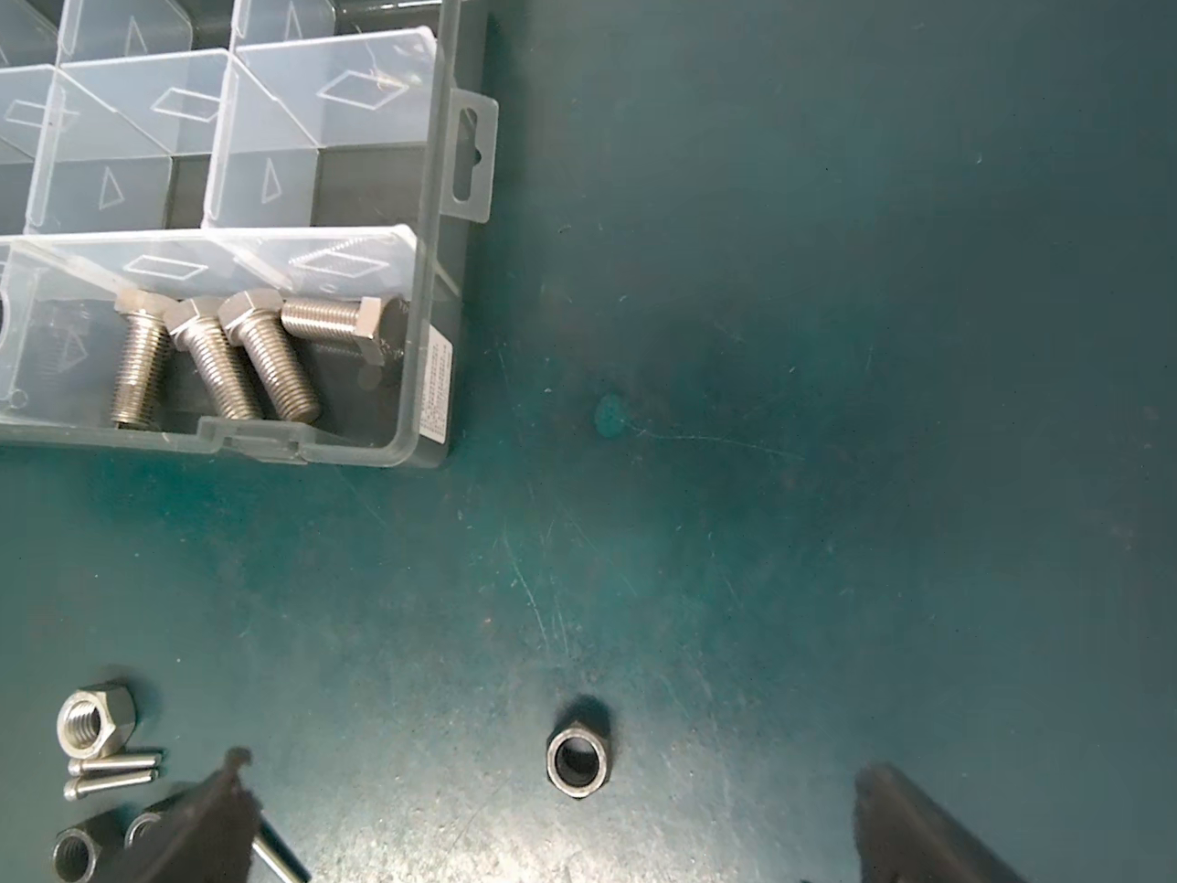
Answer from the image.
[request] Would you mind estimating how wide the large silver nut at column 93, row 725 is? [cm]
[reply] 3.0 centimeters
